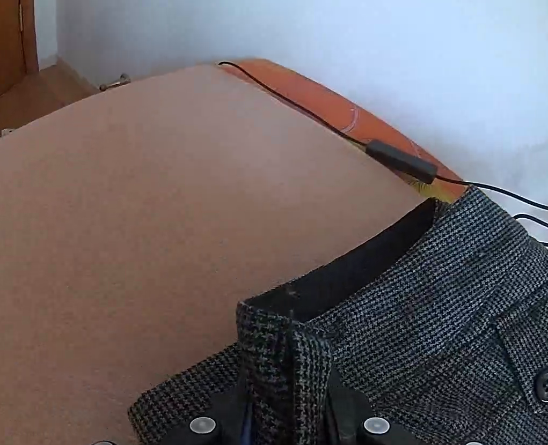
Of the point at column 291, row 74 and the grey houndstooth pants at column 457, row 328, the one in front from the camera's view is the grey houndstooth pants at column 457, row 328.
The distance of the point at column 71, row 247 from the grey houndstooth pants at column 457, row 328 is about 20.7cm.
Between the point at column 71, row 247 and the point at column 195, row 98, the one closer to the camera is the point at column 71, row 247.
